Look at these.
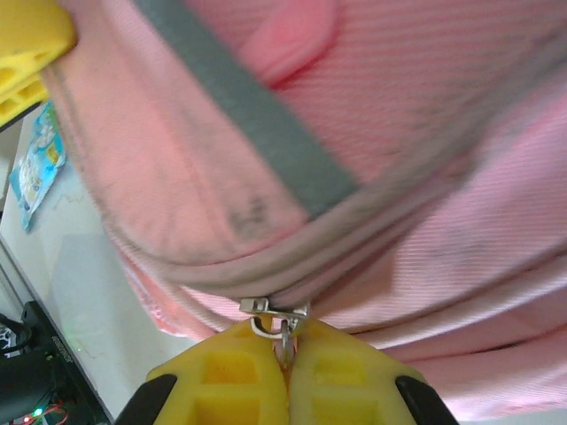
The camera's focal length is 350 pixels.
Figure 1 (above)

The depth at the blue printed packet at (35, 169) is 41.0 cm.
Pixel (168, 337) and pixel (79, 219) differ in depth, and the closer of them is pixel (168, 337).
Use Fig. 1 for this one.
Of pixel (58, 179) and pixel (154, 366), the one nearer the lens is pixel (154, 366).
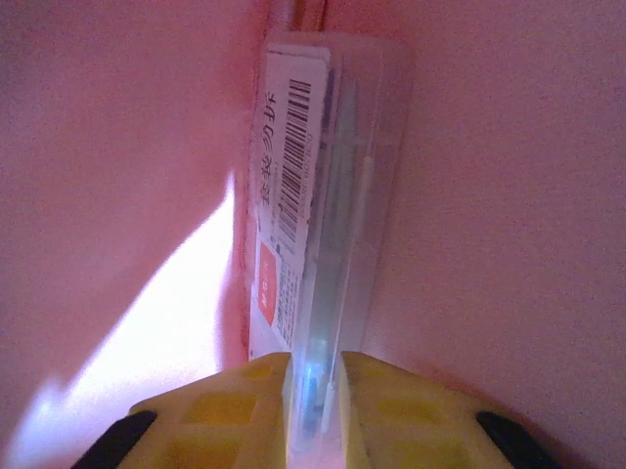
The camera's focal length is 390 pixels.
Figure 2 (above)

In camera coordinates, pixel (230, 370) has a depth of 8.0 cm.
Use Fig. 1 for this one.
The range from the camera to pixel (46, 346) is 39.9 cm.
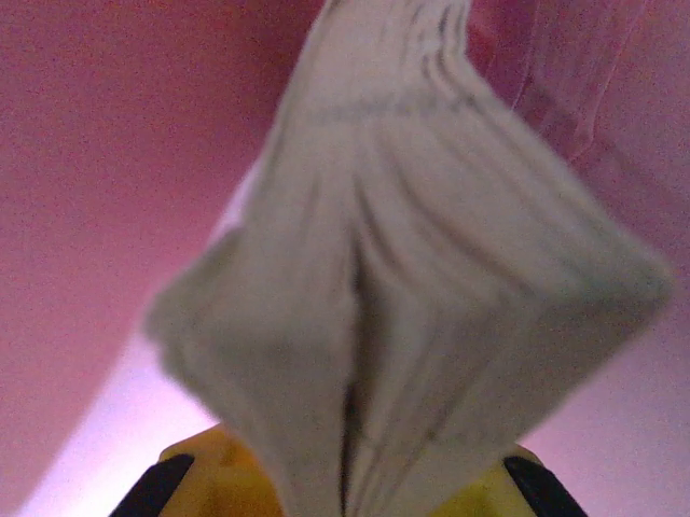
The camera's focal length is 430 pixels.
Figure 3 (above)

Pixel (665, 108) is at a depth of 9.4 cm.
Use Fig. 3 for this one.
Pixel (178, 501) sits 5.3 cm from the camera.
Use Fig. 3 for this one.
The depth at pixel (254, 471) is 6.1 cm.
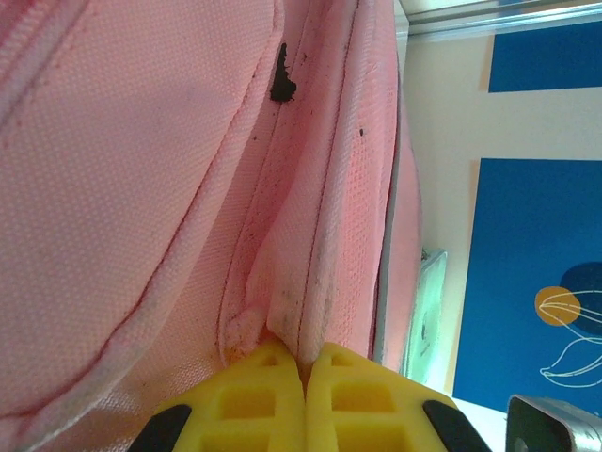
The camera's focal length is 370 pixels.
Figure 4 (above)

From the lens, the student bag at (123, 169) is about 6.9 cm away.
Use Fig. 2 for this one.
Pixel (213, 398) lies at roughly 7.1 cm from the camera.
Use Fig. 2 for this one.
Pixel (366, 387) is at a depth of 7.3 cm.
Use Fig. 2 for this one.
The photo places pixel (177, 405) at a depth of 6.6 cm.
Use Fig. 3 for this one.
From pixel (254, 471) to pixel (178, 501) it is 1.1 cm.
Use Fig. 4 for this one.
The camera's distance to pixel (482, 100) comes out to 62.1 cm.
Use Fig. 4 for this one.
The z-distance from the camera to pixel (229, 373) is 7.5 cm.
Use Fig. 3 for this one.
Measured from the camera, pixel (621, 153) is 10.3 cm away.
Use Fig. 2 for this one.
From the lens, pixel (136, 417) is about 6.2 cm away.
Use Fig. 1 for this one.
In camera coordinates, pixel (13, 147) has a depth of 49.8 cm.
